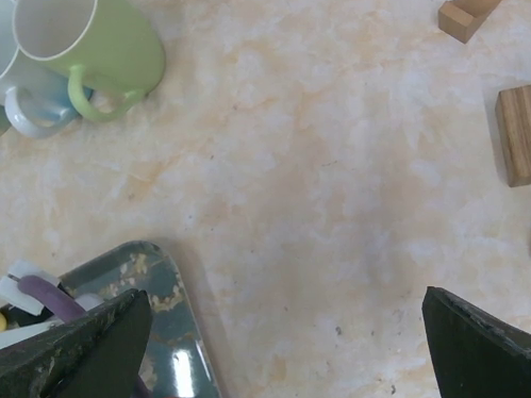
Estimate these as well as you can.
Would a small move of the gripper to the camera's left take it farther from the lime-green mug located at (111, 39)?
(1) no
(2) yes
1
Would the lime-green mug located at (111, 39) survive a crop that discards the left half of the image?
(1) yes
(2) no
2
